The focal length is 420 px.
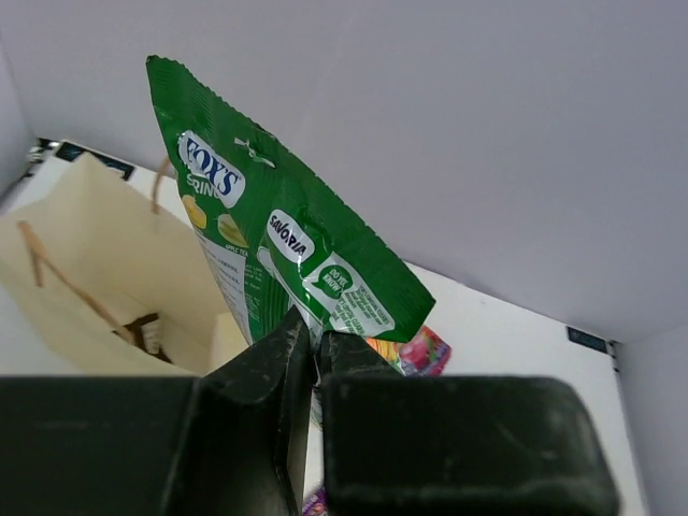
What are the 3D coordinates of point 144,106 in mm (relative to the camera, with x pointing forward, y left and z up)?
(588, 269, 218)

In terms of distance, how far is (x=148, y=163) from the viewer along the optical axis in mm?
684

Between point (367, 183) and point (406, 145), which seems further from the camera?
point (367, 183)

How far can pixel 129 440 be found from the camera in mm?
31

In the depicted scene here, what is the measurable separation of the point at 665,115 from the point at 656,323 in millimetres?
515

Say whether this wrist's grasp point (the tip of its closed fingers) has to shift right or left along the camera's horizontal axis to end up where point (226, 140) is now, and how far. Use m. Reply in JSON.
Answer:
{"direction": "left", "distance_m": 0.029}

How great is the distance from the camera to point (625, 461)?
2.478 feet

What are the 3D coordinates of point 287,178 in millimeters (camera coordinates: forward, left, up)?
(128, 15, 25)

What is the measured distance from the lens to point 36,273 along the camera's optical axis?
1.030ft

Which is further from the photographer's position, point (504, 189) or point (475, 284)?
point (475, 284)

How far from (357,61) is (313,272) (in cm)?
43.5

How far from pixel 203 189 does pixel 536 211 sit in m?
0.609

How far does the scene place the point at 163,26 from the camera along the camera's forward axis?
485 mm

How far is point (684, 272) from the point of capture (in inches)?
27.05

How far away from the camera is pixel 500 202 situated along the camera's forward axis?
2.069 feet

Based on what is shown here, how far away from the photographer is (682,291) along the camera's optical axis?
728 mm

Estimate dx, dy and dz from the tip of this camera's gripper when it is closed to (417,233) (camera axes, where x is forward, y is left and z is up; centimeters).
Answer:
(57.5, -14.5, 6.5)

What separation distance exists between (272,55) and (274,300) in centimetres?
45.2

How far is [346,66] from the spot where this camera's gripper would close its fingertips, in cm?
42.2

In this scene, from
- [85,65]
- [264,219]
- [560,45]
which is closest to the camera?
[264,219]

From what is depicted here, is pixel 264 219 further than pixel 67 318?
No

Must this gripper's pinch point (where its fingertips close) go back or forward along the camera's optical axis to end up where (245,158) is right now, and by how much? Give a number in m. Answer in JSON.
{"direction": "back", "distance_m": 0.020}

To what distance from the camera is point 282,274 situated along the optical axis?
0.123 m

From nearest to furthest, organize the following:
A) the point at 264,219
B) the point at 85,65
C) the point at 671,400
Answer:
the point at 264,219 → the point at 85,65 → the point at 671,400

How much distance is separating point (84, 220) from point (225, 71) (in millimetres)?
255

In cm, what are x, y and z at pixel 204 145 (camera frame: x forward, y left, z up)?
(13.1, 4.1, 3.6)

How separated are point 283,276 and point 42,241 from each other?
0.315m
